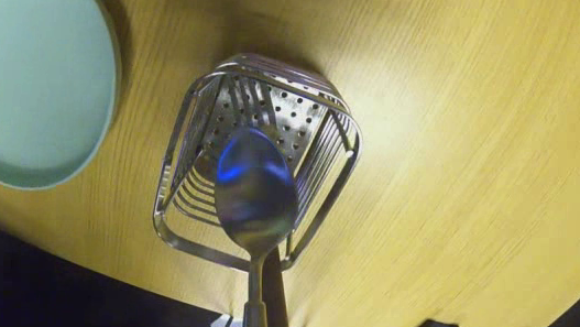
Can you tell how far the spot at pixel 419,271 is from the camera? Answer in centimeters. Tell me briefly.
The spot at pixel 419,271 sits about 29.7 cm away.
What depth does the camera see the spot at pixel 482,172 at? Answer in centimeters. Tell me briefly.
25.6 cm, roughly.
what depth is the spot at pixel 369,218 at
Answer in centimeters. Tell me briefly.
The depth is 27.5 cm.
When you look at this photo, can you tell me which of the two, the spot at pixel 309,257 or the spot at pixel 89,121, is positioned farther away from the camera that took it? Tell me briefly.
The spot at pixel 309,257 sits farther back.
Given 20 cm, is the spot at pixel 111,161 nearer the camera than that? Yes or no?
No.
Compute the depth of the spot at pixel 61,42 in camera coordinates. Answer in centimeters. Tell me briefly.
Roughly 21.3 cm.
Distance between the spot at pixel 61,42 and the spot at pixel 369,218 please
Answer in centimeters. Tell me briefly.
Roughly 28.2 cm in a straight line.
